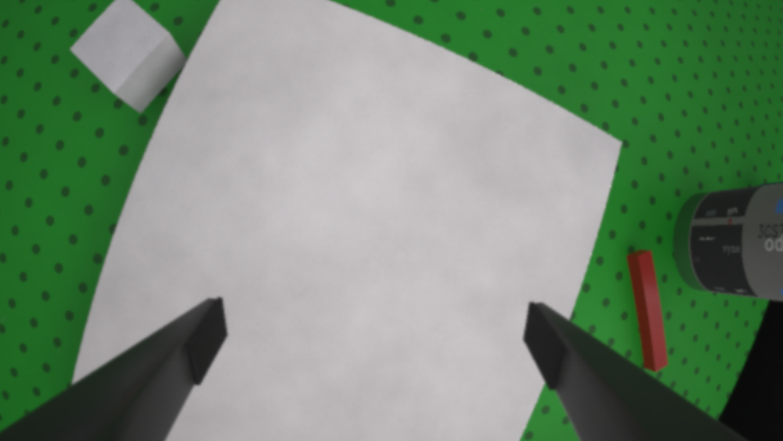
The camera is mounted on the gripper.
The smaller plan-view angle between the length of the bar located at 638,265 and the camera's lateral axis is 74 deg.
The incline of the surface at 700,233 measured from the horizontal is 90 deg.
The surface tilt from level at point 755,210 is 90 deg.
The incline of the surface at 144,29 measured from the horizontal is 0 deg.
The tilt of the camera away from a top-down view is 11 deg.
